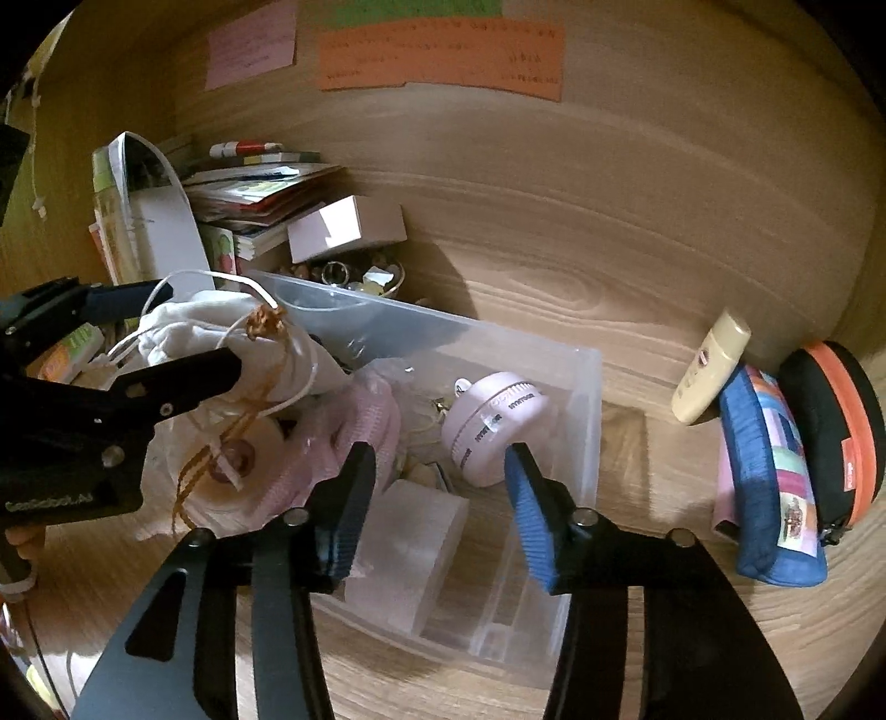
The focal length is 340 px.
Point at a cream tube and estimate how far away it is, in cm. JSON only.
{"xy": [711, 365], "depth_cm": 20.2}
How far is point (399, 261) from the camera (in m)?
0.306
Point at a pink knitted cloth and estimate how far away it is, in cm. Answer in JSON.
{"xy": [371, 415], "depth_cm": 16.1}
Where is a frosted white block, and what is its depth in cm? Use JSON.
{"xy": [410, 548], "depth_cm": 10.4}
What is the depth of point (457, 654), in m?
0.120
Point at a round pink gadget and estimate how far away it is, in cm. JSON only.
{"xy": [498, 426], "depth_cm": 15.2}
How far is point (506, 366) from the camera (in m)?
0.202
